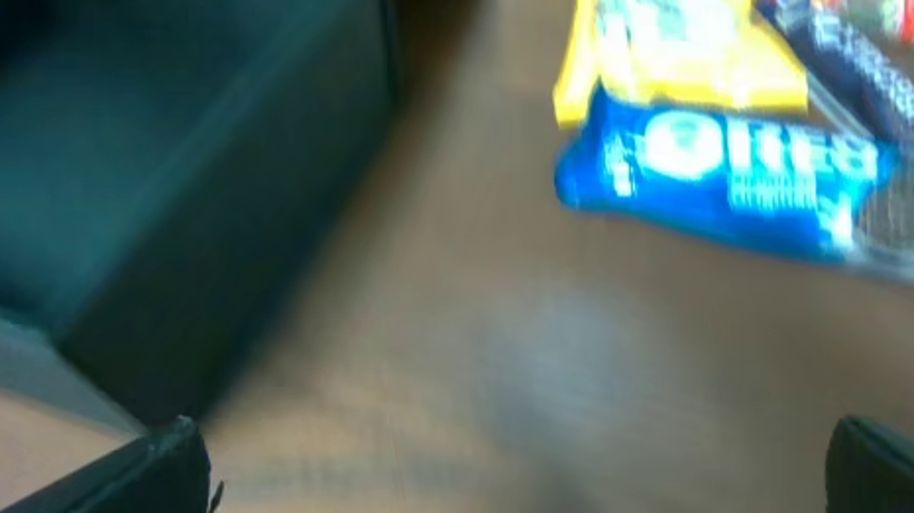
Forward distance along the gripper's axis, fingertips to the box near column 103, row 142? [centimetres] Digits only. 20.2
Forward distance along the gripper's axis, fingertips to the Oreo pack near column 808, row 201? [centimetres] Digits only. 15.3
Looking at the image, is the box near column 103, row 142 situated on the gripper's left or right? left
Before grasping the Oreo pack near column 808, row 201, should you move the gripper right? Return a boolean. True
